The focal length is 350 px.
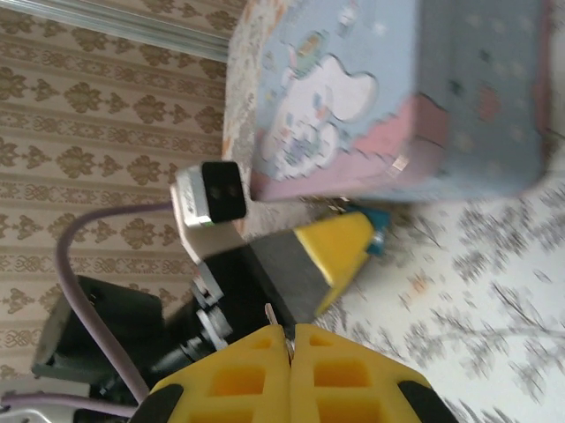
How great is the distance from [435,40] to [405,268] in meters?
0.14

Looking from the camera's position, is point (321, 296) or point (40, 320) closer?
point (321, 296)

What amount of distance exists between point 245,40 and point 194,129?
263 millimetres

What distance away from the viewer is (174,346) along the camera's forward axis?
0.24 metres

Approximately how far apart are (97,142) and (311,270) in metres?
0.72

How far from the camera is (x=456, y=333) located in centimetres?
17.6

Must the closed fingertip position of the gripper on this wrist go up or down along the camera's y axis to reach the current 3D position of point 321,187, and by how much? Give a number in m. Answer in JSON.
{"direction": "up", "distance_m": 0.047}

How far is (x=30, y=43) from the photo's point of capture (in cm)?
70.4

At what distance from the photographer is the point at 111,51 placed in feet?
2.50

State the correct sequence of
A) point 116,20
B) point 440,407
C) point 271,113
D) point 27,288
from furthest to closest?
point 116,20
point 27,288
point 271,113
point 440,407

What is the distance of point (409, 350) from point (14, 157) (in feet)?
2.61

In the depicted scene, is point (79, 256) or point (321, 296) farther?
point (79, 256)

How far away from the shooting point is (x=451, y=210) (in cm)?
18.5

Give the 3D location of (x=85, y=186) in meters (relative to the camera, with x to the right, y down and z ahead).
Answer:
(-0.421, -0.052, 0.720)

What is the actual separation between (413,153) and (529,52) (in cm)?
7.6

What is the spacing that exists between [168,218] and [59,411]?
55.4cm

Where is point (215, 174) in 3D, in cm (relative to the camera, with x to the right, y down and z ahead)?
(-4.5, -2.4, 22.7)

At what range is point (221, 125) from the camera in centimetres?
84.3

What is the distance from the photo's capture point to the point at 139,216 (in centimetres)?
75.5

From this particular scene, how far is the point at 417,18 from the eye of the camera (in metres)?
0.12

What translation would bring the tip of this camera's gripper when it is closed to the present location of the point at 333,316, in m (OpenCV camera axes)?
(0.039, 0.052, 0.193)

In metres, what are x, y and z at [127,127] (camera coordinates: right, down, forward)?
(-0.350, -0.187, 0.762)

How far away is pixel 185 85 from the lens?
82.0 cm

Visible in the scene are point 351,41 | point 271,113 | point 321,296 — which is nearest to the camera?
point 351,41

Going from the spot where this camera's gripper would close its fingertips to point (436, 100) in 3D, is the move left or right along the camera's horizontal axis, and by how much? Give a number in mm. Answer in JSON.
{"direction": "right", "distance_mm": 52}

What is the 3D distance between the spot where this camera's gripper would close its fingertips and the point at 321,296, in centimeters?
9.0
